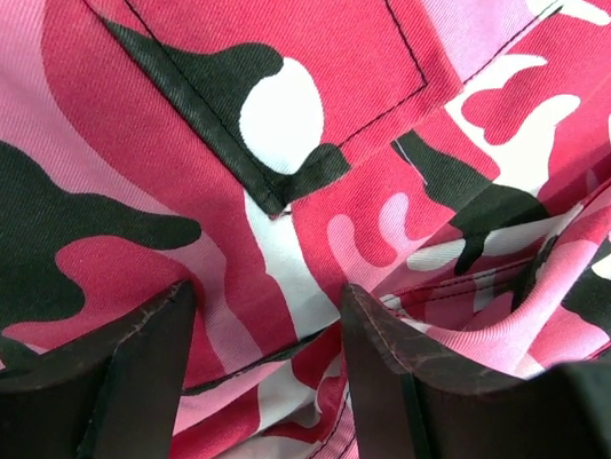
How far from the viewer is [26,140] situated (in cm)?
11.1

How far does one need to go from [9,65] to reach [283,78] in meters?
0.067

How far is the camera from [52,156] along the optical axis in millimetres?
115

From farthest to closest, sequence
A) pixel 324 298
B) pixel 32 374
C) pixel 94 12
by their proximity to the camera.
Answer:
pixel 324 298 > pixel 94 12 > pixel 32 374

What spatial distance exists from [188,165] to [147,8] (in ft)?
0.128

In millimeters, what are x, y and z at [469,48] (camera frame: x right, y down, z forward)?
(51, -56, 144)

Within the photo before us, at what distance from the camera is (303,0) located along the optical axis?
118 millimetres

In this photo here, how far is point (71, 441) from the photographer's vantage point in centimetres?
6.3

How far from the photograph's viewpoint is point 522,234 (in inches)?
8.13

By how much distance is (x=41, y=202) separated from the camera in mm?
119

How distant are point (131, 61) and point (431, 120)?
98mm

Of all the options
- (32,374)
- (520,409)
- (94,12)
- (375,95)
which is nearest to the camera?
(520,409)

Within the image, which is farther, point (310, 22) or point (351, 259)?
point (351, 259)

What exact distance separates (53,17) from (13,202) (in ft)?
0.161

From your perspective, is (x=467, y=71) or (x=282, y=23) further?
(x=467, y=71)

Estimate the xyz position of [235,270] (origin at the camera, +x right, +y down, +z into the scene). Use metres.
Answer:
(-0.024, 0.014, 0.150)

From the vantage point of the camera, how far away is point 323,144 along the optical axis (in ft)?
0.454

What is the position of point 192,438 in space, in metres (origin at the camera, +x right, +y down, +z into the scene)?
(-0.045, 0.084, 0.174)

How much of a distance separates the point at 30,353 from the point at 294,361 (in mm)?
97

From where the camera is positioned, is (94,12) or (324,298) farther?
(324,298)

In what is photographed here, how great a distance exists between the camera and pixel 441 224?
17.3cm

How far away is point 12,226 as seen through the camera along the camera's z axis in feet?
0.390

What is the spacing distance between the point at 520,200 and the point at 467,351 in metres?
0.075
